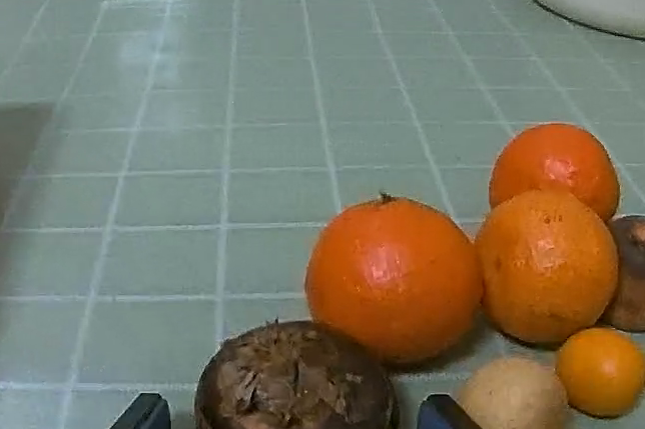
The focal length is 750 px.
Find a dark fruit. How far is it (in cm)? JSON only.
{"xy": [296, 414], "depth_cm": 14.3}
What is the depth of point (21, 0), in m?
0.43
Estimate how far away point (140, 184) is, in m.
0.25
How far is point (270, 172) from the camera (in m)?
0.26
